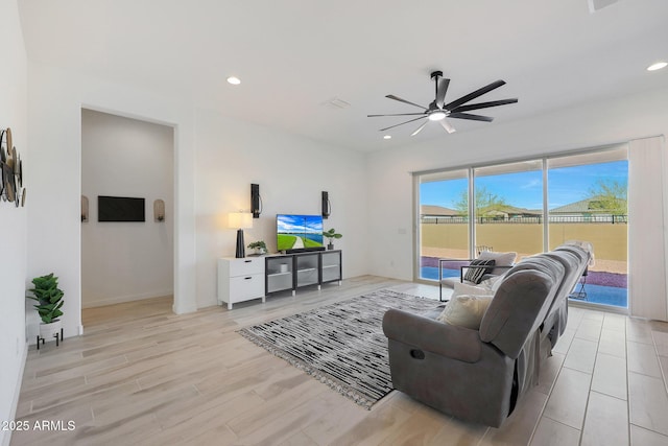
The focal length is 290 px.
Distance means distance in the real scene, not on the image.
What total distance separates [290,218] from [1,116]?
151 inches

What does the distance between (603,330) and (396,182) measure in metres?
4.28

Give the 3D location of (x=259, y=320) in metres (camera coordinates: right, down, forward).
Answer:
(-0.98, 1.28, 3.86)

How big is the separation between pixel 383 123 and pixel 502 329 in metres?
4.21

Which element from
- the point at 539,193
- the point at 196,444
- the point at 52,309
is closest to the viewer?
the point at 196,444

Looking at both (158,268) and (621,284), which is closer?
(621,284)

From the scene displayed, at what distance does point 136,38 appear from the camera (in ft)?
9.03

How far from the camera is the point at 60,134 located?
10.8 feet

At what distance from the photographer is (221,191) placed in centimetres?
472

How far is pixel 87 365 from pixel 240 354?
4.40 ft

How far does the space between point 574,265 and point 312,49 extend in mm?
3008

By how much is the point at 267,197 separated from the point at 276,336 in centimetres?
275

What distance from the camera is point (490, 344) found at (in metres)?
1.72

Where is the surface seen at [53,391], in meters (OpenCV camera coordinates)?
(-2.15, 1.29, 2.25)

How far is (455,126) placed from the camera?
17.4ft

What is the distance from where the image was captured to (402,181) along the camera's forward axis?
21.5 ft

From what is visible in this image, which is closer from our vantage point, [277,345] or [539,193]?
[277,345]

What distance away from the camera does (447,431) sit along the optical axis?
179cm

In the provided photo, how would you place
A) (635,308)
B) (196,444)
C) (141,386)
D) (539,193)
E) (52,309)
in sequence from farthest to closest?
(539,193) > (635,308) > (52,309) > (141,386) > (196,444)

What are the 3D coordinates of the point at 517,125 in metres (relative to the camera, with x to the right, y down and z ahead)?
(3.12, -1.65, 4.98)

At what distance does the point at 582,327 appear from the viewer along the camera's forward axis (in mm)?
3590

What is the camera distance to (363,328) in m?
3.51

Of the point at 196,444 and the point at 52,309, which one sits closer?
the point at 196,444
